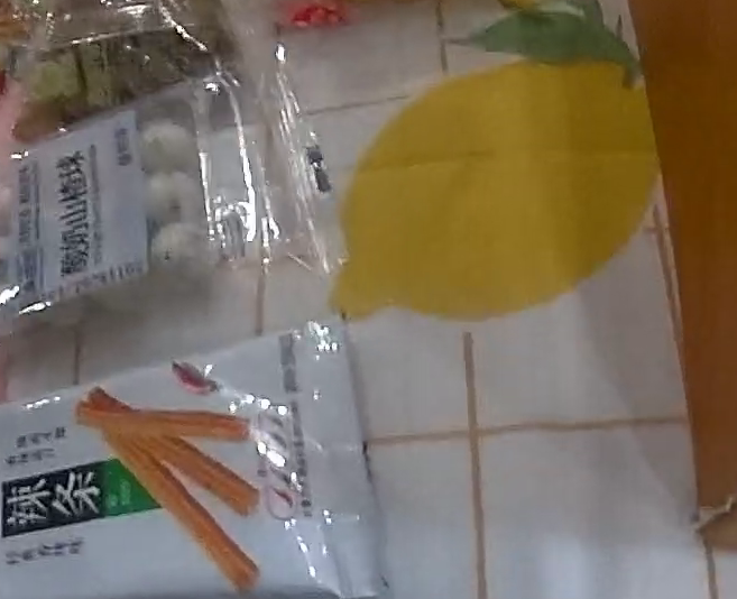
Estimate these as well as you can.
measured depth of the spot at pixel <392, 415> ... 18.4 cm
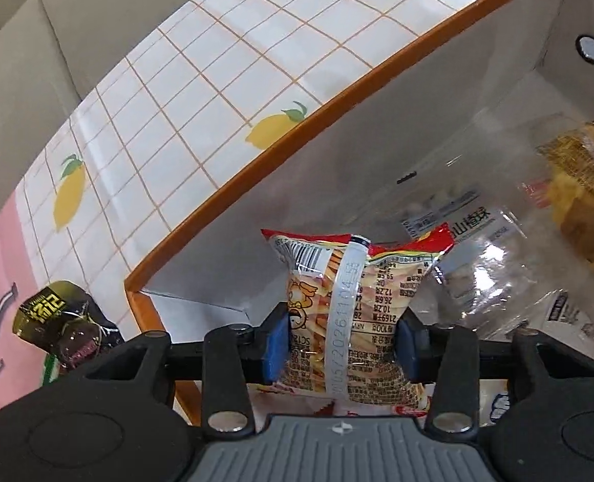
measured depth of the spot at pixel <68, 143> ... 35.6 cm
